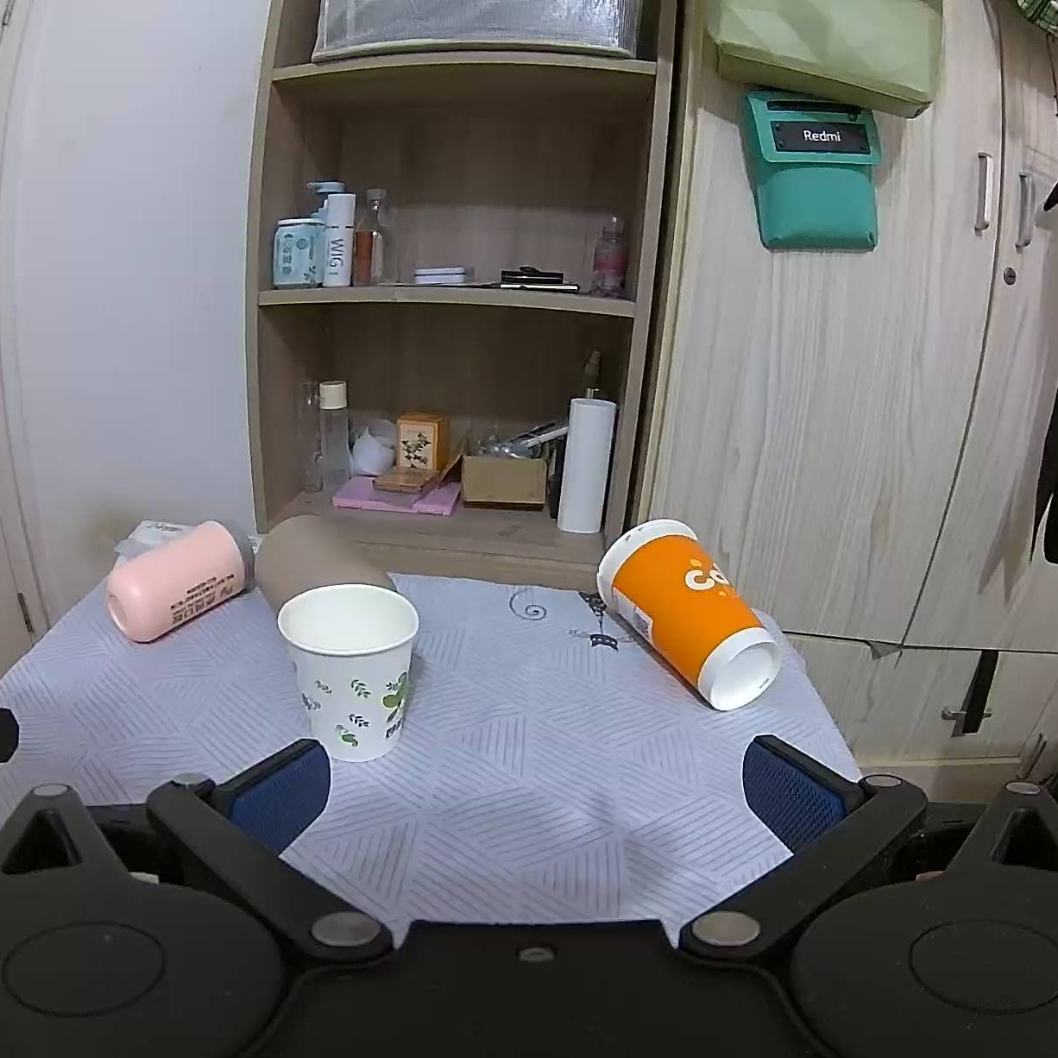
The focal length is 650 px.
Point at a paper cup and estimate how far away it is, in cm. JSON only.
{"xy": [357, 687], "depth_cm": 31.1}
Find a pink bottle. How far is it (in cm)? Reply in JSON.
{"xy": [204, 566], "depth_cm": 42.6}
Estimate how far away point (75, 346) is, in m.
1.032
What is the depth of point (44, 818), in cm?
6.7
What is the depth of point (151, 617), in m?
0.393
